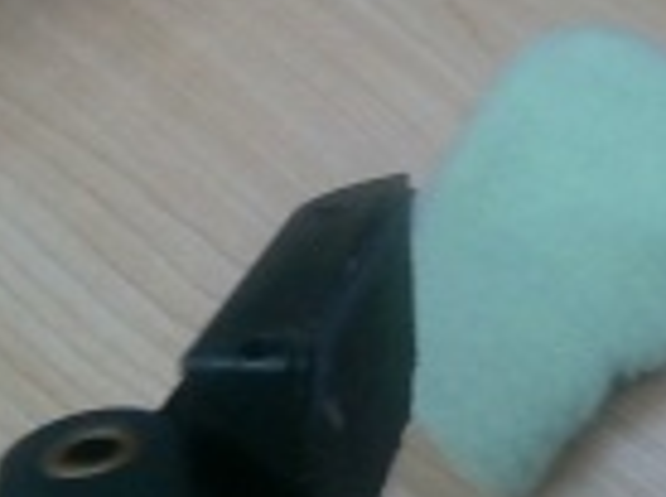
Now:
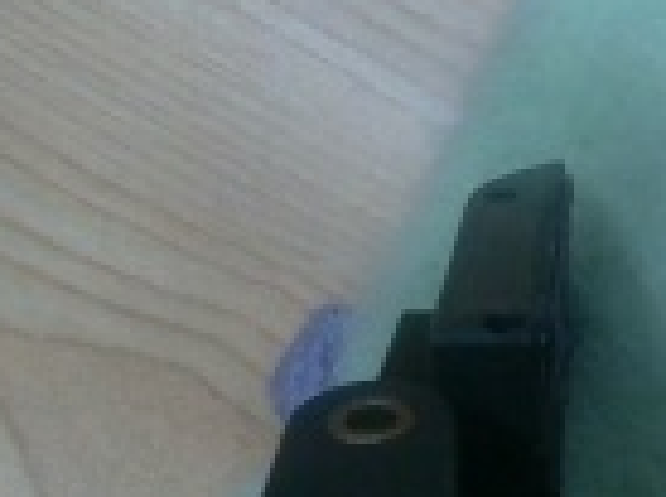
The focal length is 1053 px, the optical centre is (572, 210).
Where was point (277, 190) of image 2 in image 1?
out of view
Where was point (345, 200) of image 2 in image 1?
out of view
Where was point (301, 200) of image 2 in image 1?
out of view
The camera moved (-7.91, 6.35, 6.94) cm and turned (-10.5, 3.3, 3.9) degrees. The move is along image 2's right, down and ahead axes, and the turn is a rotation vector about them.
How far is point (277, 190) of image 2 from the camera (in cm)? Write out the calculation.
In image 1: out of view, so can't triangulate
Depth ≈ 12.8 cm
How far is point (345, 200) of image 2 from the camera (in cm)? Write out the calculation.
In image 1: out of view, so can't triangulate
Depth ≈ 12.7 cm
